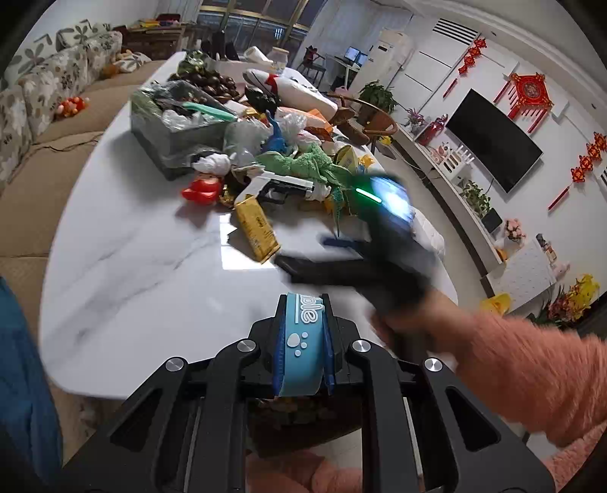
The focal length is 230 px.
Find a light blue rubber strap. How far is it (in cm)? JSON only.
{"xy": [304, 324], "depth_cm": 9.6}
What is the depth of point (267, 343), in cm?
8.2
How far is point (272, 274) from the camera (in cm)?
32.3
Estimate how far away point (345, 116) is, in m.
0.618
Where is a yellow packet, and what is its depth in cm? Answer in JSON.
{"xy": [258, 230], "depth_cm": 32.1}
